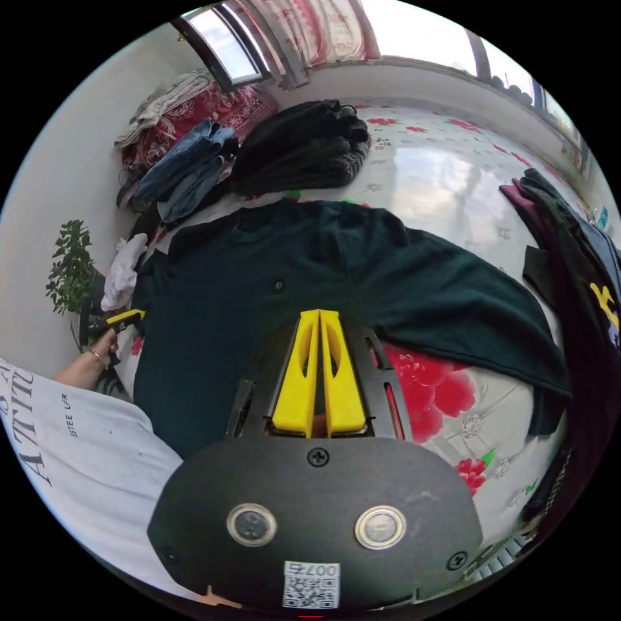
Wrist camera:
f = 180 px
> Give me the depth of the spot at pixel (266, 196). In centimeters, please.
50.8 centimeters
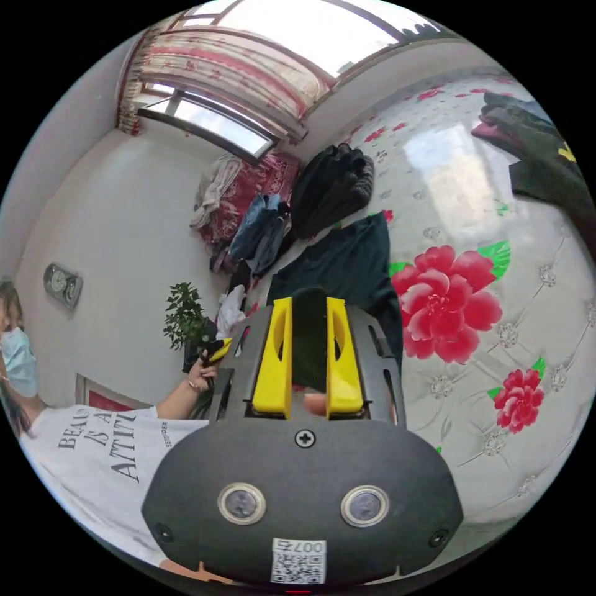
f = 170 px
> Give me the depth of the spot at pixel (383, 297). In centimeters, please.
36.1 centimeters
